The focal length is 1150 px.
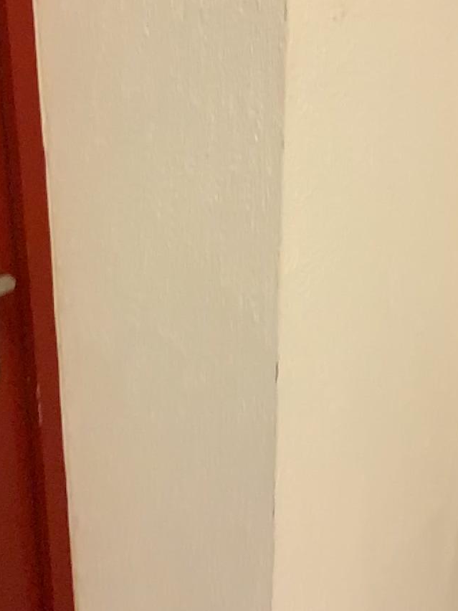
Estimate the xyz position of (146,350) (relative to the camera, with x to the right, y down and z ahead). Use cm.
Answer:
(-8, 4, 108)

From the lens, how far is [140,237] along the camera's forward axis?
3.36 feet

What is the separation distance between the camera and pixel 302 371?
100 cm

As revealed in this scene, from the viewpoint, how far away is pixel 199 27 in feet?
2.85

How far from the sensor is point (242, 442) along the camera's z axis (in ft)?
3.36

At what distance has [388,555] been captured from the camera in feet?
4.09

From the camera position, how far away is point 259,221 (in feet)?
2.96

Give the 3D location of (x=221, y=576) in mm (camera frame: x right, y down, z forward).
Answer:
(-7, 257, 1126)

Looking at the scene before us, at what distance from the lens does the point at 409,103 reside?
0.98 m

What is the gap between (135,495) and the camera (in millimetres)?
1189

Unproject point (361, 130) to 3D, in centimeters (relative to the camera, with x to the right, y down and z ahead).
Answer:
(11, -14, 94)

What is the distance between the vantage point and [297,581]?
1.12 m
